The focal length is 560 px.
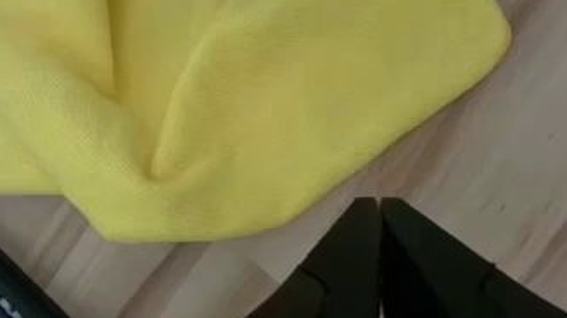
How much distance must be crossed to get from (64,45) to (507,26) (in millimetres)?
240

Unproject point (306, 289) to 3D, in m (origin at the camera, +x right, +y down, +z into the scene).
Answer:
(0.003, 0.016, 0.069)

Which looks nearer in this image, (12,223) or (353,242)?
(353,242)

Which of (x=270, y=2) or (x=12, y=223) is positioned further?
(x=12, y=223)

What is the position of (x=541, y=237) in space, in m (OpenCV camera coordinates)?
(0.126, 0.039, 0.265)

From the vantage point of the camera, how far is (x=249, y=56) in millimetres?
282

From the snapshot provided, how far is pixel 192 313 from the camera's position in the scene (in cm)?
32.3

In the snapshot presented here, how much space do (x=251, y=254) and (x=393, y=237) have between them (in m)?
0.23

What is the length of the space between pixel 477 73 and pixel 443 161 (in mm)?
48

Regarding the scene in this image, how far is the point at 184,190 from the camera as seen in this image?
0.923 ft

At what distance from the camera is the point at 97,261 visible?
34.3cm

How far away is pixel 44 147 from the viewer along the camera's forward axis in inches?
11.80

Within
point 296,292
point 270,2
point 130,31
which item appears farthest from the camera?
point 130,31

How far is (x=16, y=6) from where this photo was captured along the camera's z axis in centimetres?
32.3

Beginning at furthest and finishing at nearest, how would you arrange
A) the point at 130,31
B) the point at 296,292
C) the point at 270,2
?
1. the point at 130,31
2. the point at 270,2
3. the point at 296,292

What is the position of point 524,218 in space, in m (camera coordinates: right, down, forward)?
(0.119, 0.029, 0.268)

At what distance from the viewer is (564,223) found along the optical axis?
0.859ft

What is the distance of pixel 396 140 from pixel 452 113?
32 millimetres

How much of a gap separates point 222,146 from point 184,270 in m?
0.08

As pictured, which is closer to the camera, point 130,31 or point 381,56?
point 381,56

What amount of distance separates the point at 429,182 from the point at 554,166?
0.06 metres

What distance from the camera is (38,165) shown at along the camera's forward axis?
1.105 ft

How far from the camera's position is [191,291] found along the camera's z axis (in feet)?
1.06
